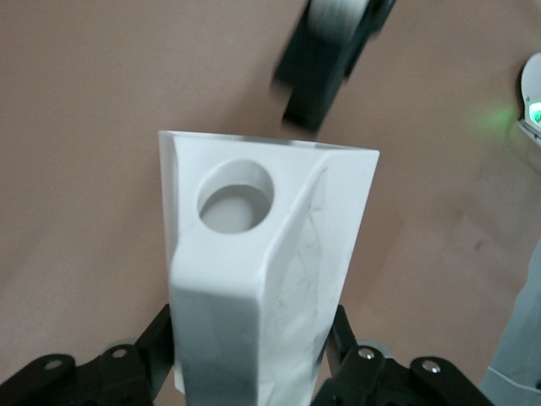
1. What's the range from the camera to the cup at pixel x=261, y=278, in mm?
roughly 92 mm
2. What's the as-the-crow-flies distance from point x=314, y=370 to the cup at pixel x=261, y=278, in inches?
roughly 3.2 in
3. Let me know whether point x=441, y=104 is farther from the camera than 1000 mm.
no
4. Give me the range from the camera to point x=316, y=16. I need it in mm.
roughly 229 mm
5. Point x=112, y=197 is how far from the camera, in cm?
roughly 44.4 cm
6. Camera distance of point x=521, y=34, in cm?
roughly 69.4 cm
